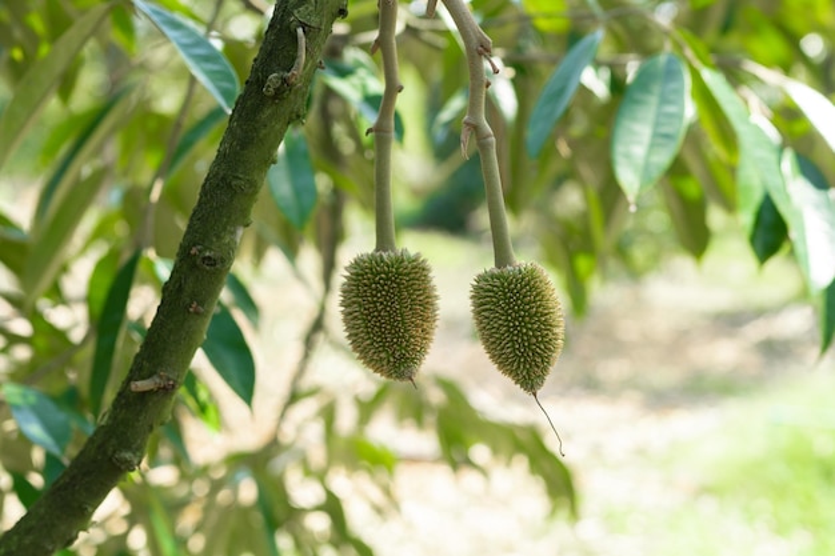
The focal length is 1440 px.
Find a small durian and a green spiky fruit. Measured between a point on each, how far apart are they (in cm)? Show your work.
Small durian: at (519, 324), depth ≈ 72.1 cm
Green spiky fruit: at (390, 311), depth ≈ 74.1 cm
Difference in the image plane ≈ 6.5 cm
Depth difference = 74.1 - 72.1 = 2.0 cm
Straight-line distance = sqrt(difference in the image plane^2 + depth difference^2) = sqrt(6.5^2 + 2.0^2) = 6.8 cm
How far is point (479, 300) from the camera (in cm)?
73.3
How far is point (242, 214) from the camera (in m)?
0.706
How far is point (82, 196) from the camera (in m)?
1.109
